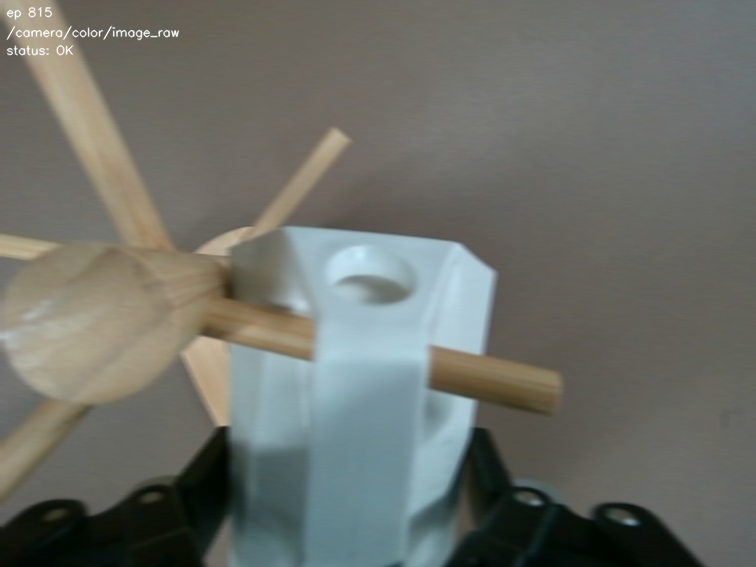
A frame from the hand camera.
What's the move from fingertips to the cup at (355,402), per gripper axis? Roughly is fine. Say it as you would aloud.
Right five millimetres / up forty-four millimetres / back sixty-five millimetres.
